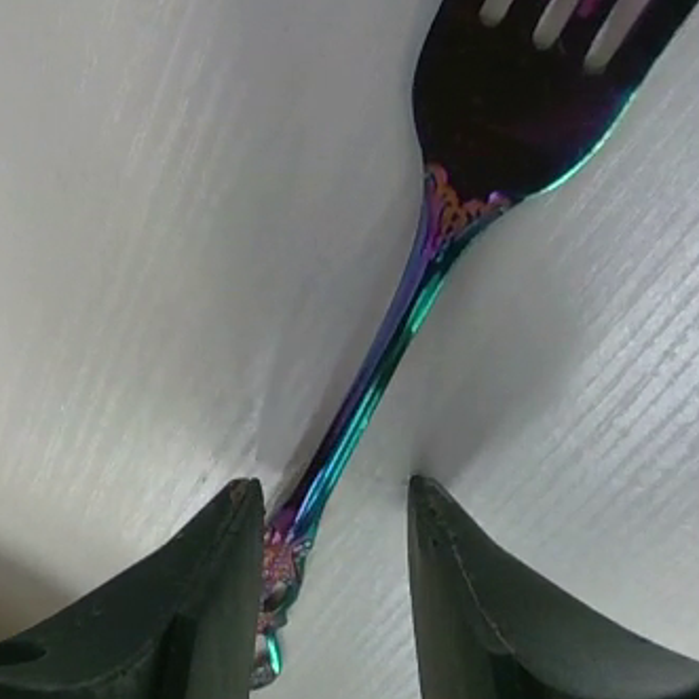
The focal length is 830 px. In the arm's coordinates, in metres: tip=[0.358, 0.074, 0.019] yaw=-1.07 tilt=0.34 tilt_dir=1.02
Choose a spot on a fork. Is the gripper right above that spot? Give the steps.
Fork: pixel (516, 112)
Spot straight below the gripper: (333, 497)
Gap right in the image ≈ 0.025 m
Gap up in the image ≈ 0.069 m
Image right, in the arm's axes = (cos(yaw), sin(yaw)) = (cos(-1.07), sin(-1.07)) = (0.480, -0.877)
Image up, in the arm's axes = (-sin(yaw), cos(yaw)) = (0.877, 0.480)
Move = gap right * image right + gap up * image up = 0.025 * (0.480, -0.877) + 0.069 * (0.877, 0.480) = (0.073, 0.011) m
Target = tip + move = (0.358, 0.074) + (0.073, 0.011) = (0.431, 0.085) m
Length of the move = sqrt(0.073^2 + 0.011^2) = 0.074 m
Lined up (within 0.02 m)? 0.074 >= 0.02, so no
